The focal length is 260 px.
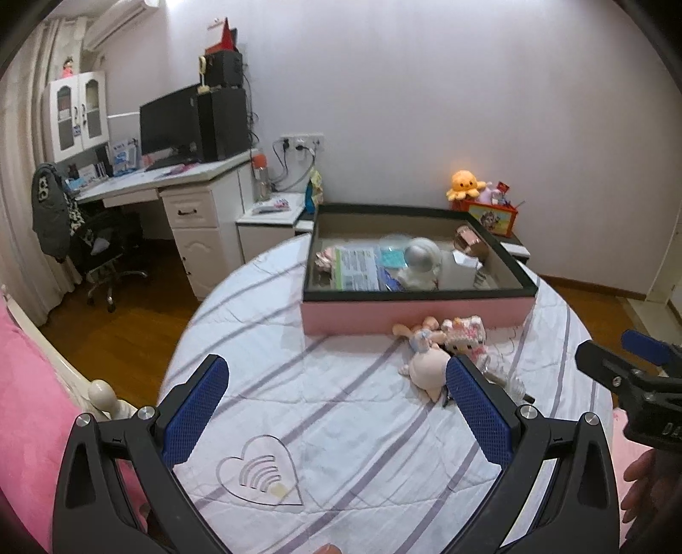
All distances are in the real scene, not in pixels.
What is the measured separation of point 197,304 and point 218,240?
470mm

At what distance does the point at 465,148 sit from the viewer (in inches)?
45.23

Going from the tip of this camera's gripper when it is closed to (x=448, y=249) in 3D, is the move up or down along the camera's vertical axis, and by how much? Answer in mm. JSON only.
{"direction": "up", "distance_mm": 87}

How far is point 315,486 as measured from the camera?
14.9 centimetres

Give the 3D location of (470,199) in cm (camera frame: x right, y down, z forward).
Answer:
(67.3, -40.4, 113.5)

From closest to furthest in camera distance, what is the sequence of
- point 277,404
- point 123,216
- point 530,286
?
point 277,404
point 530,286
point 123,216

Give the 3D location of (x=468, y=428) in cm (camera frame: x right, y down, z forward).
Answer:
(11.7, 12.9, 18.1)

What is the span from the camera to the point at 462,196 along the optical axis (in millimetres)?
1118

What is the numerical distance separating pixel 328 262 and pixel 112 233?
1662mm

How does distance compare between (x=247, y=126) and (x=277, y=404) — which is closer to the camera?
(x=277, y=404)

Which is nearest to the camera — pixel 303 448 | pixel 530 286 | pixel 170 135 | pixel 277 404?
pixel 303 448

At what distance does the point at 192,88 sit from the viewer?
98.5cm

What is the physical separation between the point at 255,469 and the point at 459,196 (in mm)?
1307

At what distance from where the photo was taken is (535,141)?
1003 mm

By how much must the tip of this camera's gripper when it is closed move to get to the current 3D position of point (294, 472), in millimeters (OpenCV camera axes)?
(-30, 110, 27)

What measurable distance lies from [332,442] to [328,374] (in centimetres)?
6.9

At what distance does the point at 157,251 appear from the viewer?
1812mm

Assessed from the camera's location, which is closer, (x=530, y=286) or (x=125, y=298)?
(x=530, y=286)

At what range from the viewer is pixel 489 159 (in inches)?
45.30

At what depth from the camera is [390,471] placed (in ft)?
0.519

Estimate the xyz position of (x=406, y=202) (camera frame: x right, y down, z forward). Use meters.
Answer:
(0.403, -0.440, 1.391)

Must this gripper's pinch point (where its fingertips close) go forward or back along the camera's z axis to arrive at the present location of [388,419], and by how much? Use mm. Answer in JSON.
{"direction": "forward", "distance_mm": 66}

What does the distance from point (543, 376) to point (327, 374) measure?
242 mm

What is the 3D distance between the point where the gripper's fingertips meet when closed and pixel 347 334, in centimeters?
14.9

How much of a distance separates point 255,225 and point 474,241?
104.0 cm

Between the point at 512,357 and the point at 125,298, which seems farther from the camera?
the point at 125,298

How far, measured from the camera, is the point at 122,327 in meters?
1.153
